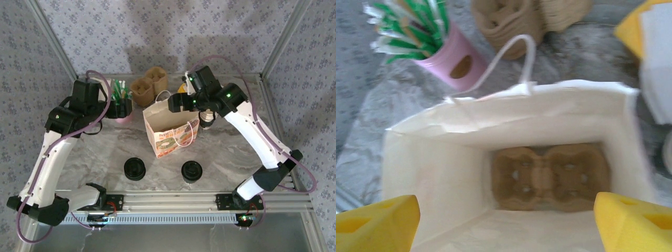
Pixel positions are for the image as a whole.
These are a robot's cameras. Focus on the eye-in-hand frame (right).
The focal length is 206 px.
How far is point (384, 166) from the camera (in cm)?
19.4
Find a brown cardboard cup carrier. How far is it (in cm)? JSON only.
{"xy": [551, 176], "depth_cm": 34.6}
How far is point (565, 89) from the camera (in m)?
0.16
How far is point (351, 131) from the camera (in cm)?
60.8
